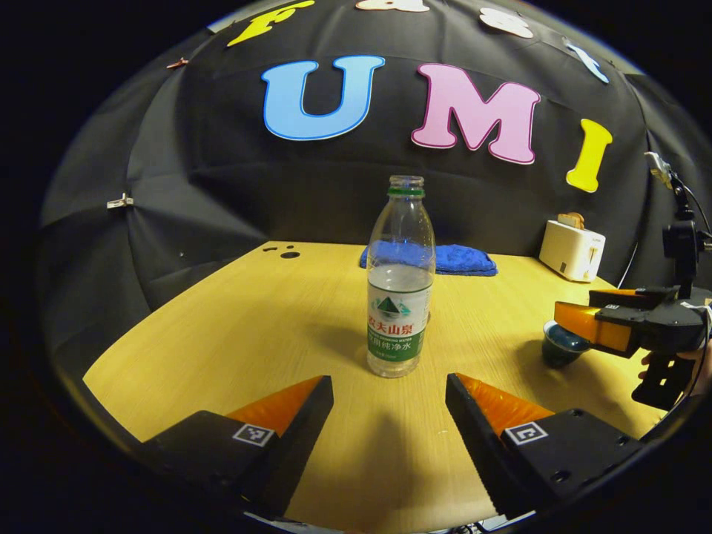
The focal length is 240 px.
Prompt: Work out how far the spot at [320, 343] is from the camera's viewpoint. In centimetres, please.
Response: 30.8 centimetres

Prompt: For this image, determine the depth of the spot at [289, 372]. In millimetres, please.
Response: 253 millimetres

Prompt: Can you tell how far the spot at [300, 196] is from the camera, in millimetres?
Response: 628 millimetres

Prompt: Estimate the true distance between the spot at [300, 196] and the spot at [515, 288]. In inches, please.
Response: 24.1 inches

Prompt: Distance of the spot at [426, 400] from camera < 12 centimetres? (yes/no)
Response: no

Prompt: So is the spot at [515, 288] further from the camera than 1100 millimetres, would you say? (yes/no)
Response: no

